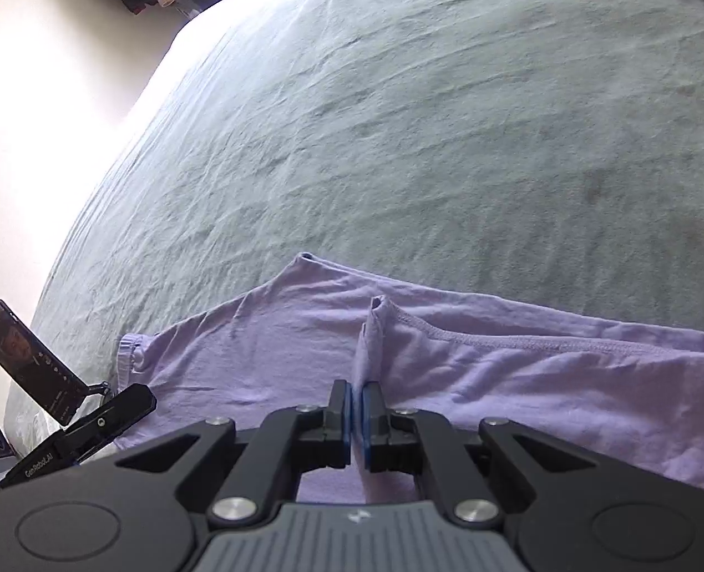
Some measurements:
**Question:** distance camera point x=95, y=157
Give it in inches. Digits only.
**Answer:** 68.6

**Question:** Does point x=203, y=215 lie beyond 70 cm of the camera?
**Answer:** no

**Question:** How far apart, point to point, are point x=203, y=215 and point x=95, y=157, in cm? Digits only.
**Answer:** 178.9

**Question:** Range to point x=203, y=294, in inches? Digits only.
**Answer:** 15.7

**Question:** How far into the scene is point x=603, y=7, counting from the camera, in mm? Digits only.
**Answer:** 248

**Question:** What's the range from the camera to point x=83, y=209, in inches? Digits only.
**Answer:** 41.0

